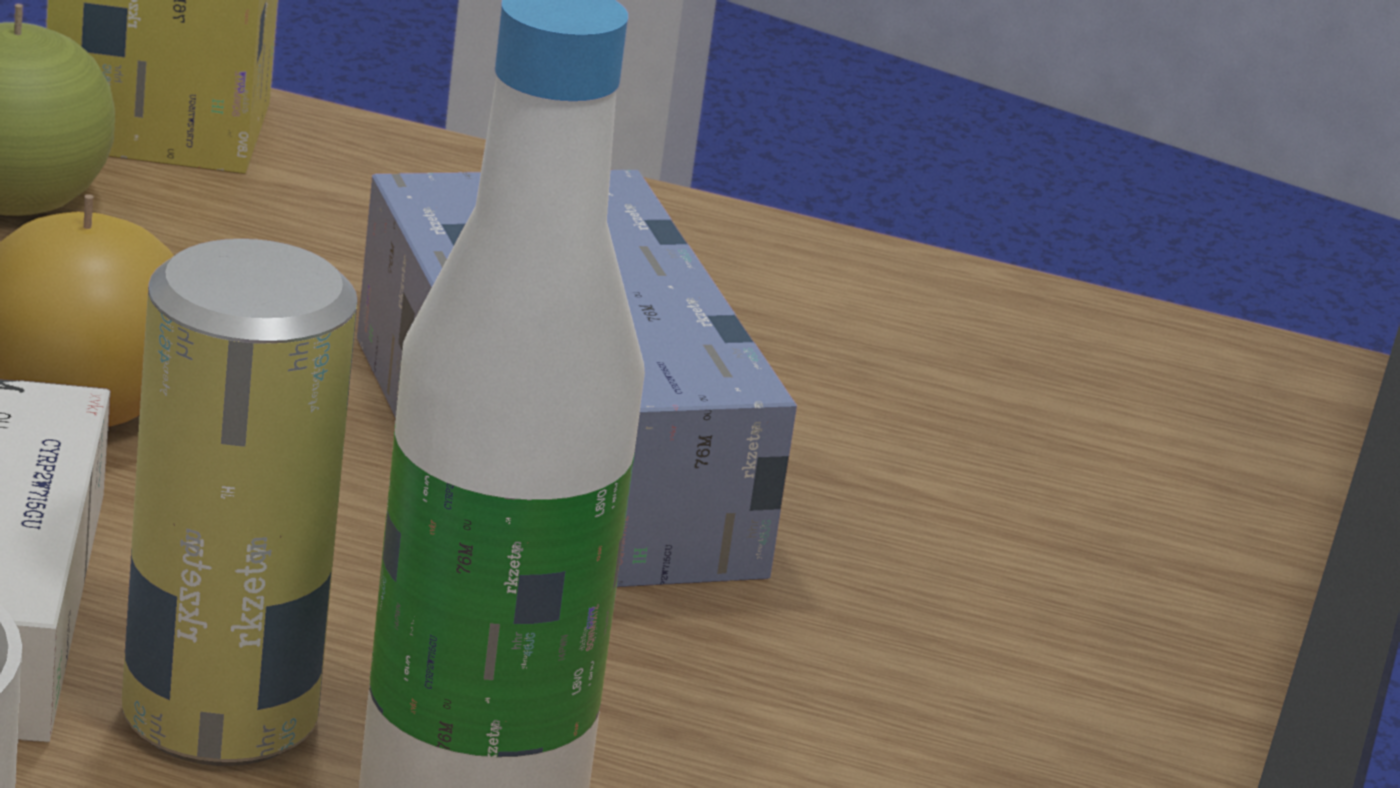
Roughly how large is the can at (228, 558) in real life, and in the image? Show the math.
Physical size: about 14.0 cm
Opposite edges: (210, 764), (257, 240)
Size in the image = sqrt((257 - 210)^2 + (764 - 240)^2) = 526 px
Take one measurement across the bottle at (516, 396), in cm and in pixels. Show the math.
Physical size: about 5.9 cm
Opposite edges: (399, 384), (639, 409)
Size in the image = sqrt((639 - 399)^2 + (409 - 384)^2) = 241 px
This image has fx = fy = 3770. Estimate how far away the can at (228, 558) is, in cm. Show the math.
Distance = focal length * physical size / size in the image = 3770 * 14.0 / 526 = 100.3 cm
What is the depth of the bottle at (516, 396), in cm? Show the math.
Distance = focal length * physical size / size in the image = 3770 * 5.9 / 241 = 92.3 cm
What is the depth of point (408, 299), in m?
1.164
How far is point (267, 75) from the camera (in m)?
1.365
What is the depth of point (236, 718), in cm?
99.2
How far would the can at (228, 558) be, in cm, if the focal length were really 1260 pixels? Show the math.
Distance = focal length * physical size / size in the image = 1260 * 14.0 / 526 = 33.5 cm
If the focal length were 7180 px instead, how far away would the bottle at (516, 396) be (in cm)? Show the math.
Distance = focal length * physical size / size in the image = 7180 * 5.9 / 241 = 175.8 cm
